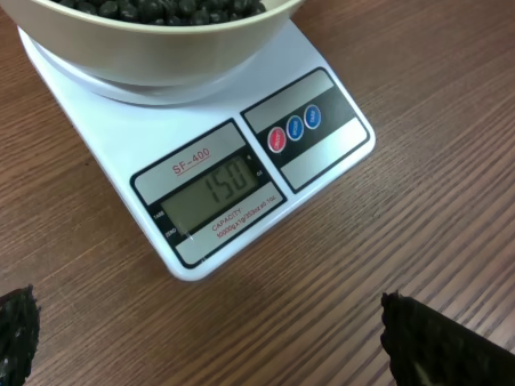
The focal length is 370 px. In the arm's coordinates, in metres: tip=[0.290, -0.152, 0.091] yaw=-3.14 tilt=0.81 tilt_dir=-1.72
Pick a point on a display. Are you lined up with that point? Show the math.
Display: at (226, 184)
Where the gripper would land if it went straight down: (185, 313)
Gap right in the image ≈ 0.018 m
Gap up in the image ≈ 0.065 m
Image right, in the arm's axes = (cos(yaw), sin(yaw)) = (cos(-3.14), sin(-3.14)) = (-1.000, -0.002)
Image up, in the arm's axes = (-sin(yaw), cos(yaw)) = (0.002, -1.000)
Move = gap right × image right + gap up × image up = 0.018 × (-1.000, -0.002) + 0.065 × (0.002, -1.000) = (-0.018, -0.065) m
New position = tip + move = (0.290, -0.152) + (-0.018, -0.065) = (0.272, -0.217) m
Distance to move = √((-0.018)² + (-0.065)²) = 0.067 m
Lined up (within 0.02 m)? 0.067 ≥ 0.02, so no
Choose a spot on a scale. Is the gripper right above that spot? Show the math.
Scale: at (216, 161)
Where the gripper would land if it went straight down: (185, 313)
Gap right in the image ≈ 0.011 m
Gap up in the image ≈ 0.077 m
Image right, in the arm's axes = (cos(yaw), sin(yaw)) = (cos(-3.14), sin(-3.14)) = (-1.000, -0.002)
Image up, in the arm's axes = (-sin(yaw), cos(yaw)) = (0.002, -1.000)
Move = gap right × image right + gap up × image up = 0.011 × (-1.000, -0.002) + 0.077 × (0.002, -1.000) = (-0.011, -0.077) m
New position = tip + move = (0.290, -0.152) + (-0.011, -0.077) = (0.279, -0.229) m
Distance to move = √((-0.011)² + (-0.077)²) = 0.078 m
Lined up (within 0.02 m)? 0.078 ≥ 0.02, so no
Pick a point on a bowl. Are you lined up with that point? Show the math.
Bowl: at (133, 54)
Where the gripper would land if it went straight down: (185, 313)
Gap right in the image ≈ -0.030 m
Gap up in the image ≈ 0.089 m
Image right, in the arm's axes = (cos(yaw), sin(yaw)) = (cos(-3.14), sin(-3.14)) = (-1.000, -0.002)
Image up, in the arm's axes = (-sin(yaw), cos(yaw)) = (0.002, -1.000)
Move = gap right × image right + gap up × image up = -0.030 × (-1.000, -0.002) + 0.089 × (0.002, -1.000) = (0.030, -0.089) m
New position = tip + move = (0.290, -0.152) + (0.030, -0.089) = (0.320, -0.241) m
Distance to move = √(0.030² + (-0.089)²) = 0.094 m
Lined up (within 0.02 m)? 0.094 ≥ 0.02, so no
